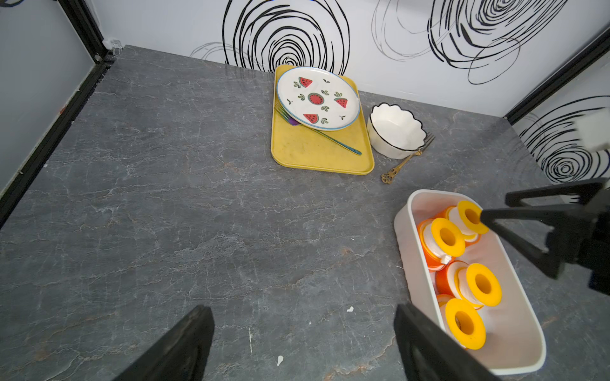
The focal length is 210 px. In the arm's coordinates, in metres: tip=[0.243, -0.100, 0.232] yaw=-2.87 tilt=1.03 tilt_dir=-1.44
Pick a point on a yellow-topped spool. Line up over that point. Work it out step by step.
Yellow-topped spool: pixel (464, 326)
Spot straight below the gripper: (263, 325)
Offset right in the picture ≈ 0.278 m
Offset up in the picture ≈ -0.001 m
Picture right, in the arm's axes = (cos(yaw), sin(yaw)) = (cos(-2.87), sin(-2.87)) = (-0.963, -0.268)
Picture up, in the arm's axes = (-sin(yaw), cos(yaw)) = (0.268, -0.963)
Move = offset right * picture right + offset up * picture up = 0.278 * (-0.963, -0.268) + (-0.001) * (0.268, -0.963) = (-0.268, -0.074) m
New position = tip + move = (0.243, -0.100) + (-0.268, -0.074) = (-0.025, -0.174) m
Distance to move = sqrt((-0.268)^2 + (-0.074)^2) = 0.278 m
Lined up before moving (within 0.02 m)? 0.278 >= 0.02, so no
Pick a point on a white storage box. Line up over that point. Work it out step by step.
White storage box: pixel (513, 351)
Spot straight below the gripper: (263, 325)
Offset right in the picture ≈ 0.354 m
Offset up in the picture ≈ -0.030 m
Picture right, in the arm's axes = (cos(yaw), sin(yaw)) = (cos(-2.87), sin(-2.87)) = (-0.963, -0.268)
Picture up, in the arm's axes = (-sin(yaw), cos(yaw)) = (0.268, -0.963)
Move = offset right * picture right + offset up * picture up = 0.354 * (-0.963, -0.268) + (-0.030) * (0.268, -0.963) = (-0.349, -0.066) m
New position = tip + move = (0.243, -0.100) + (-0.349, -0.066) = (-0.106, -0.166) m
Distance to move = sqrt((-0.349)^2 + (-0.066)^2) = 0.355 m
Lined up before moving (within 0.02 m)? 0.355 >= 0.02, so no
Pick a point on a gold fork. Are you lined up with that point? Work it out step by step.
Gold fork: pixel (388, 176)
Spot straight below the gripper: (263, 325)
Offset right in the picture ≈ 0.242 m
Offset up in the picture ≈ 0.262 m
Picture right, in the arm's axes = (cos(yaw), sin(yaw)) = (cos(-2.87), sin(-2.87)) = (-0.963, -0.268)
Picture up, in the arm's axes = (-sin(yaw), cos(yaw)) = (0.268, -0.963)
Move = offset right * picture right + offset up * picture up = 0.242 * (-0.963, -0.268) + 0.262 * (0.268, -0.963) = (-0.163, -0.317) m
New position = tip + move = (0.243, -0.100) + (-0.163, -0.317) = (0.080, -0.417) m
Distance to move = sqrt((-0.163)^2 + (-0.317)^2) = 0.356 m
Lined up (within 0.02 m)? 0.356 >= 0.02, so no
